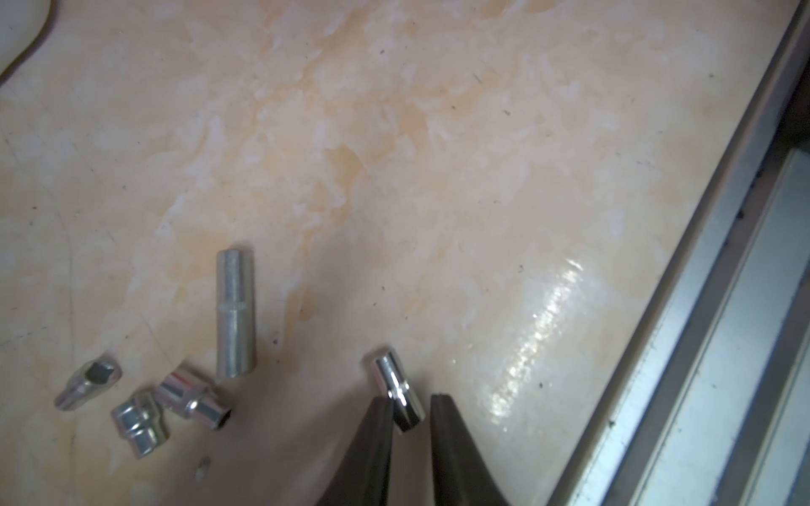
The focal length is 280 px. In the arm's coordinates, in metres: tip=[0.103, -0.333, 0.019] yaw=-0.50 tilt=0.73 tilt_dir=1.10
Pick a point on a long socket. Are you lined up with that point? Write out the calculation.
Long socket: pixel (235, 316)
Going straight down, the gripper lands at: (409, 404)
Error right in the picture ~ -0.066 m
Error up in the picture ~ 0.029 m
Picture right, in the arm's axes = (cos(yaw), sin(yaw)) = (cos(-0.50), sin(-0.50)) = (0.878, -0.479)
Picture up, in the arm's axes = (-sin(yaw), cos(yaw)) = (0.479, 0.878)
Move = error right * picture right + error up * picture up = -0.066 * (0.878, -0.479) + 0.029 * (0.479, 0.878) = (-0.044, 0.057) m
Target = tip + move = (0.103, -0.333) + (-0.044, 0.057) = (0.059, -0.276) m
Length of the move = sqrt((-0.044)**2 + 0.057**2) = 0.072 m
Lined up (within 0.02 m)? 0.072 >= 0.02, so no
